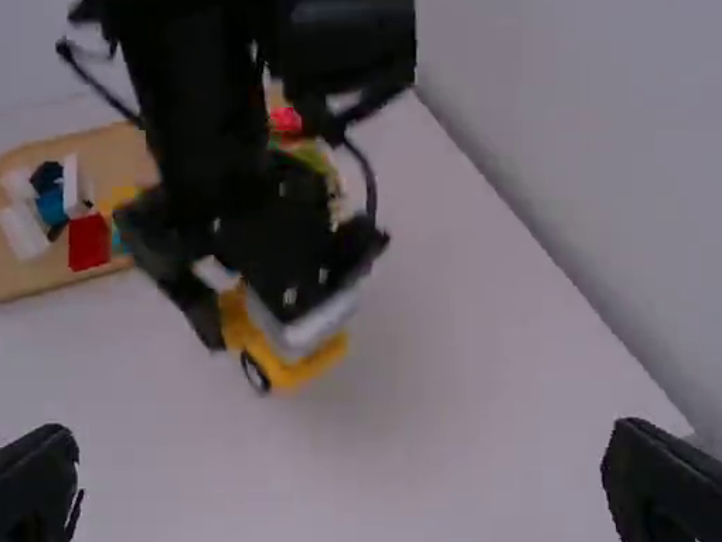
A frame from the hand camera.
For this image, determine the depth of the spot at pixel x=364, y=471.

About 0.395 m.

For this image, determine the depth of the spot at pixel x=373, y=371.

About 0.451 m.

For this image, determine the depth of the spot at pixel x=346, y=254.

About 0.272 m.

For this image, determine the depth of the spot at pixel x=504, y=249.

About 0.541 m.

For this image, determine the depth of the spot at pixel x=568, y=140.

About 0.500 m.

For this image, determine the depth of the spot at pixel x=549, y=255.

About 0.570 m.

